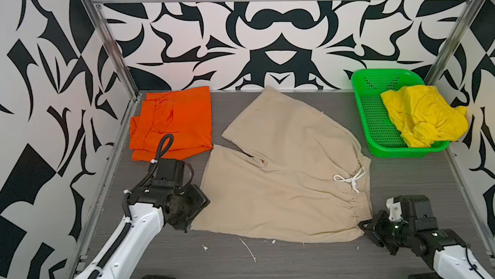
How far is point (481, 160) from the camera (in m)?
0.969
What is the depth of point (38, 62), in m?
0.765
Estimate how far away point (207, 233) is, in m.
0.881
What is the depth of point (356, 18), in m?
1.049
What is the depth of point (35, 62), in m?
0.756
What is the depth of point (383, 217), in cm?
78.1
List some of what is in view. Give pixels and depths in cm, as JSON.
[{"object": "yellow shorts", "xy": [424, 117], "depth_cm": 100.5}]
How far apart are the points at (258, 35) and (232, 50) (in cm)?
12.8
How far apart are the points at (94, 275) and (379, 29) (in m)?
1.059
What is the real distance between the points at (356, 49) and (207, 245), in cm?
84.5
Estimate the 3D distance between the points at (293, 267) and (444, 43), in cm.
93.3
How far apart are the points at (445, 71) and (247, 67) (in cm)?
75.4
